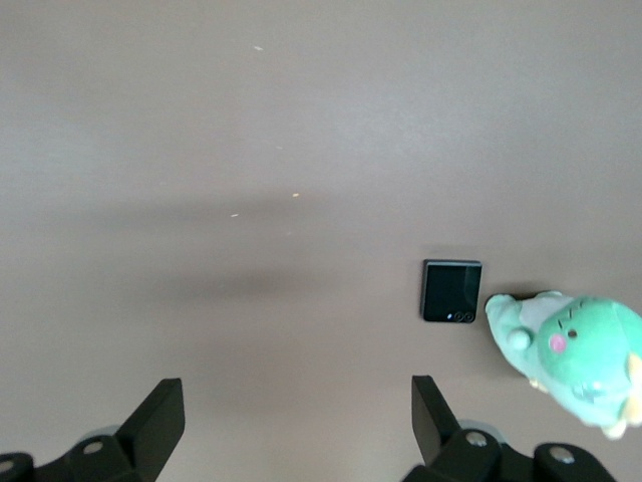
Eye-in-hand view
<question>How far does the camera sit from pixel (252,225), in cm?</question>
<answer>50.0</answer>
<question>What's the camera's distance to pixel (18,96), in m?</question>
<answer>0.471</answer>
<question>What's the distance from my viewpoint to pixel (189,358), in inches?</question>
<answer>21.2</answer>
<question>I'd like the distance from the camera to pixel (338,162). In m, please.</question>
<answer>0.483</answer>
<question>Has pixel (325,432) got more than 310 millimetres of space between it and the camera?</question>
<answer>yes</answer>
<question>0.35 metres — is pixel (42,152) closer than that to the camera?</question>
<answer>no</answer>
